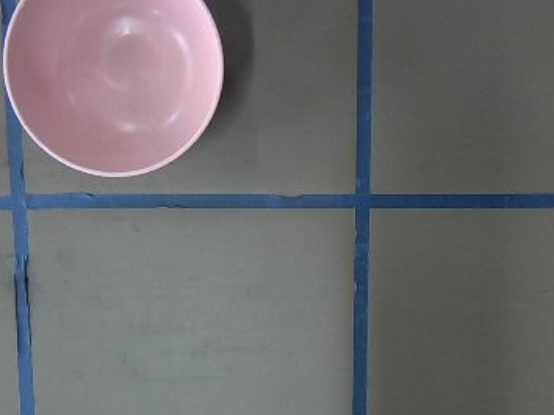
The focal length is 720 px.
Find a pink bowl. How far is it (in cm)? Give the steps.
Position in the image: (113, 52)
Edge pixels: (3, 64), (223, 64)
Apparent span = 223 − 3 = 220 px
True span ≈ 13.4 cm
Depth = focal length × true span / apparent span = 720 × 13.4 / 220 = 43.9 cm
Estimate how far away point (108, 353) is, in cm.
51.8
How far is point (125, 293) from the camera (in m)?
0.512
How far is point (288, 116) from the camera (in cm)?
49.2
